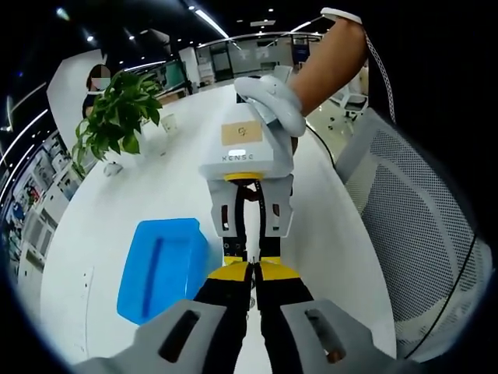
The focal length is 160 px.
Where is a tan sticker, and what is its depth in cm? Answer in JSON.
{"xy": [239, 132], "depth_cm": 9.8}
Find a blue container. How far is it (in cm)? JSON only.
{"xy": [165, 272], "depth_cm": 21.2}
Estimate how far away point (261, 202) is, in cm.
16.4
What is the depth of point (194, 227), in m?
0.217
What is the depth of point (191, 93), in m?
1.453
